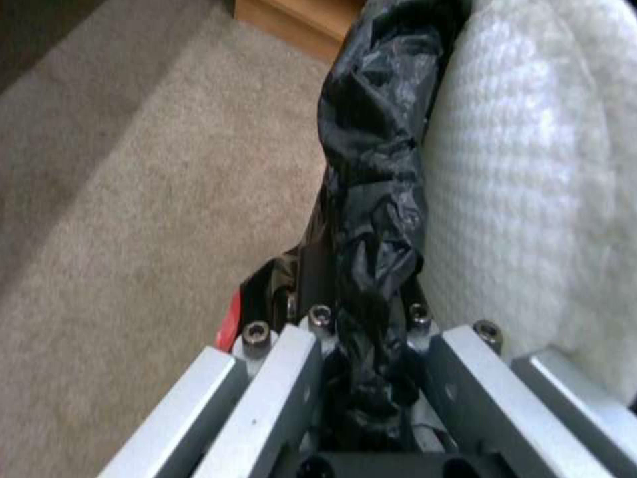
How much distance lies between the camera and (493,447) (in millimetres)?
70

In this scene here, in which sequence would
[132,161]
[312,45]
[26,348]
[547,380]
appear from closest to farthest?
1. [547,380]
2. [26,348]
3. [132,161]
4. [312,45]

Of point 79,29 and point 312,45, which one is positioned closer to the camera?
point 79,29

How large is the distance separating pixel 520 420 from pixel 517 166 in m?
0.068

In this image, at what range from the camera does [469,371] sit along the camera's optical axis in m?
0.077

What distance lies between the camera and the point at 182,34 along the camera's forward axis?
66.1 cm

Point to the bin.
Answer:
(372, 198)

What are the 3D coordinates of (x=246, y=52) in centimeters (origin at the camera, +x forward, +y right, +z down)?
(71.3, -15.8, -30.7)

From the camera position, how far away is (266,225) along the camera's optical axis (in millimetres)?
513

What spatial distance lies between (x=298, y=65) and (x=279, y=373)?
760mm

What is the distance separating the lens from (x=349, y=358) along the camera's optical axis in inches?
3.73

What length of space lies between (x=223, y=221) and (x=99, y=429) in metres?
0.245

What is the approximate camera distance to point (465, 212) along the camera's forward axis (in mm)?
135

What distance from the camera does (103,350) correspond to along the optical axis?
354mm

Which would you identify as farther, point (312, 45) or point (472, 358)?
point (312, 45)

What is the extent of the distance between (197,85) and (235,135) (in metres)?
0.112

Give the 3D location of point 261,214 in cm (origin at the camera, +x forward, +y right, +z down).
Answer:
(52.0, -9.1, -2.9)

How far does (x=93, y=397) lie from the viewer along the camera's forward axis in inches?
13.05
